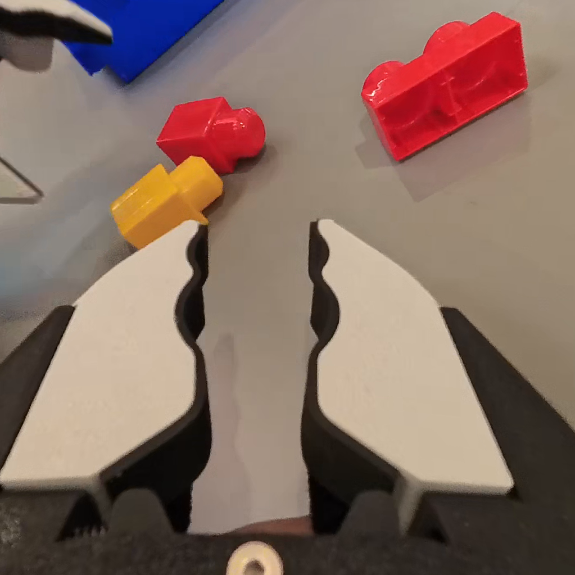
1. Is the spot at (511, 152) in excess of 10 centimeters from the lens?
yep
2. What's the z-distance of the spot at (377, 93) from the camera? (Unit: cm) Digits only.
19.4
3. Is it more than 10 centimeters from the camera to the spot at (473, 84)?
yep
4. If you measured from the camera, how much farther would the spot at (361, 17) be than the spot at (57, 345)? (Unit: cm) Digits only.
19.9
